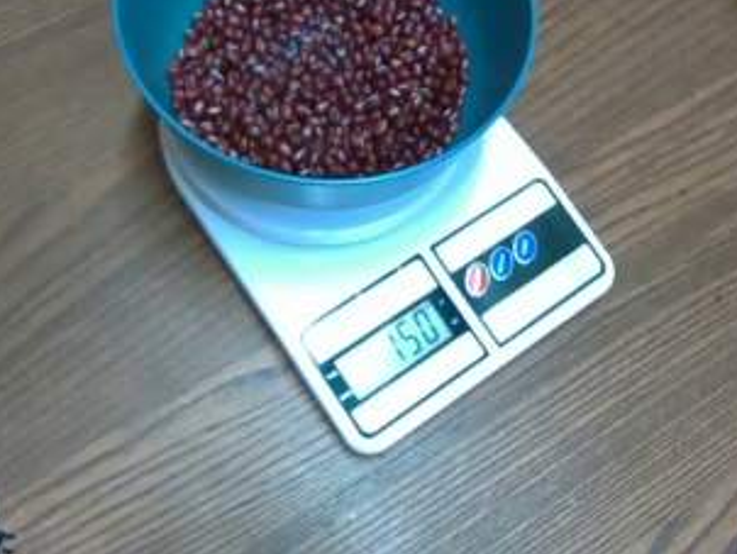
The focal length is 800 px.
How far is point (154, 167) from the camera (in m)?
0.39
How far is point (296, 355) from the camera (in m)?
0.34
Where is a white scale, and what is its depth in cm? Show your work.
Position in the image: (413, 289)
Endpoints: (252, 302), (512, 128)
Size in pixels = sqrt((512 - 252)**2 + (302 - 128)**2) = 313 px
Actual size ~ 15.1 cm
Depth = focal length * actual size / size in pixels = 800 * 15.1 / 313 = 38.6 cm
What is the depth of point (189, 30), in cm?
35.4
